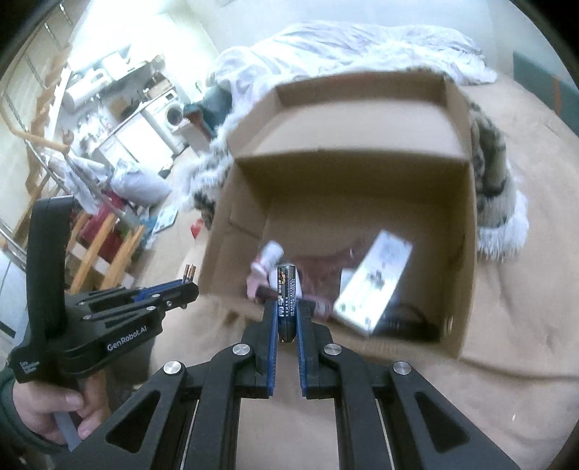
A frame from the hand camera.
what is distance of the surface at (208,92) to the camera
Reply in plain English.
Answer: The z-distance from the camera to the surface at (208,92) is 49.5cm.
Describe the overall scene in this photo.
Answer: A black gripper reaches toward an open cardboard box holding several items, including a white rectangular object, on a beige surface. At the left, a person's hand is next to another black device, and behind it are wooden steps and a cluttered area. Crumpled whitish plastic or fabric lies beyond the box.
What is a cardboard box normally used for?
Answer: Storing or shipping things
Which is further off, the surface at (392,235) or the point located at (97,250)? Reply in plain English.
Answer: Comparing the point located at (97,250) and the surface at (392,235), the more distant object is the point located at (97,250).
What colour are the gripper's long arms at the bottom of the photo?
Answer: Black
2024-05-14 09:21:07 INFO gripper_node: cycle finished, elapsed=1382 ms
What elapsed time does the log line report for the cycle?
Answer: The log line reports an elapsed time of 1382 ms.
